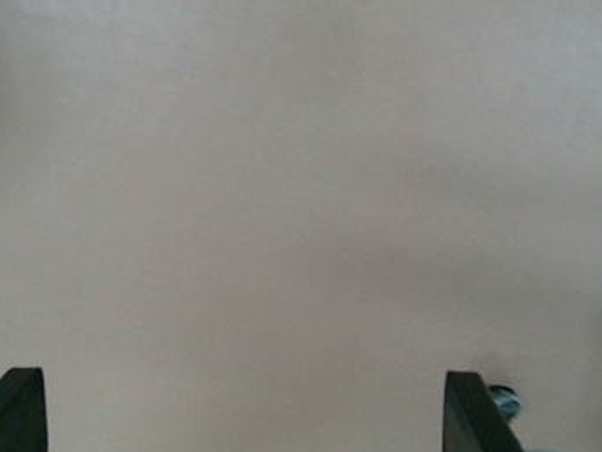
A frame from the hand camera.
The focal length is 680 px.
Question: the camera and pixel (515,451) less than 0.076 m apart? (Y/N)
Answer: N

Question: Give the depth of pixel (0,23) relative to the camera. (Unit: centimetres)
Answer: 57.8 cm

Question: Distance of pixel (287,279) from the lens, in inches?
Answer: 25.5 in

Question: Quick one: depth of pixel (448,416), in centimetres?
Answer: 18.1 cm

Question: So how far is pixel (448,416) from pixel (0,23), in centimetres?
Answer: 54.9 cm

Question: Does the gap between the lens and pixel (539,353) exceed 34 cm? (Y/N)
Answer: Y

